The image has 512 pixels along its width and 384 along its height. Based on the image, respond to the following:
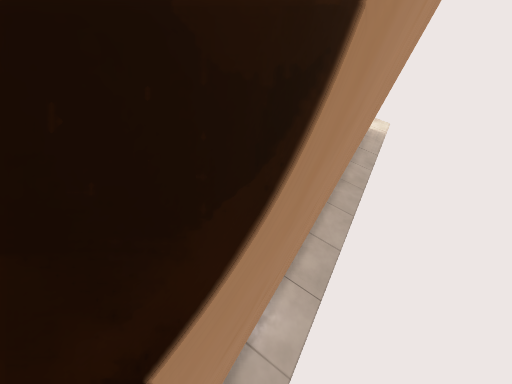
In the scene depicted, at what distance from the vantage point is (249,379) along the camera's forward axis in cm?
70.0

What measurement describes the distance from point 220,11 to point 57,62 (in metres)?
0.074

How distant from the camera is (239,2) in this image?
0.110m

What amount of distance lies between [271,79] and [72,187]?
6.01 inches

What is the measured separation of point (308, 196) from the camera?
50 mm

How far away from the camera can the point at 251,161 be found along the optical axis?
0.734 ft

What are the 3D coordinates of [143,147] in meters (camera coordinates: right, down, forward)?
(-0.053, -0.021, 0.103)

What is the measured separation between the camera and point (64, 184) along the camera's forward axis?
81 millimetres

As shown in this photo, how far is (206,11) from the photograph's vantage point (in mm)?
97

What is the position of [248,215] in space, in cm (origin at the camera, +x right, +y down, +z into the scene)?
(-1.1, 3.3, 31.1)

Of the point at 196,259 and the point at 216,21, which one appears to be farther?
the point at 196,259

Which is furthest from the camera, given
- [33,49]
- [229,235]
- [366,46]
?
[229,235]

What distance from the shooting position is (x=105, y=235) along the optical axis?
109 mm

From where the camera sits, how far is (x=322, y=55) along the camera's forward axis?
25.1 centimetres

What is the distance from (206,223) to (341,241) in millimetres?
1108

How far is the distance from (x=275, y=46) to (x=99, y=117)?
0.429 feet

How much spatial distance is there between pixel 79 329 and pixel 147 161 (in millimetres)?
107

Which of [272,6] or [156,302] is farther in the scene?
[156,302]

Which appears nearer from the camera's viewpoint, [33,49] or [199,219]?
[33,49]

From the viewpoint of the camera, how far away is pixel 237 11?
11.2cm

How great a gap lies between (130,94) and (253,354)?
2.924 ft

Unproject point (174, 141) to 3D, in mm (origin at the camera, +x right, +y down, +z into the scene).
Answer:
(-44, -27, 118)

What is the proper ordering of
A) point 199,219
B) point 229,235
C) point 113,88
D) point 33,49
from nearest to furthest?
point 33,49
point 113,88
point 199,219
point 229,235
